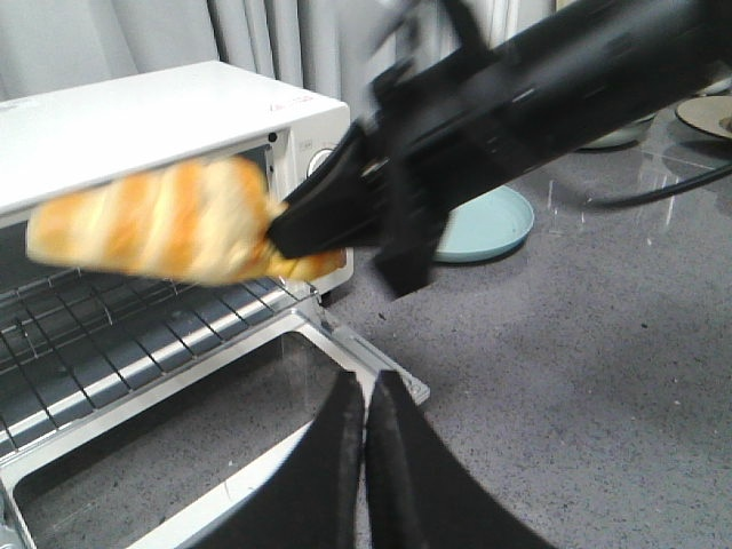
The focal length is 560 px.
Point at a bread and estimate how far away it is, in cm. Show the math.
Position in the image: (189, 222)
Edge pixels: (181, 164), (187, 280)
Size in the image = √((187 - 181)² + (280 - 164)²) = 116 px
Actual size ≈ 5.5 cm
Distance from the camera = focal length · actual size / size in the image = 560 · 5.5 / 116 = 26.6 cm
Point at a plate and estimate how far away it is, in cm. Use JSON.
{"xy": [492, 223], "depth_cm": 69.0}
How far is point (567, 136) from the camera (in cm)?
21.8
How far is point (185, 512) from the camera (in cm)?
33.7
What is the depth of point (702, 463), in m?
0.401
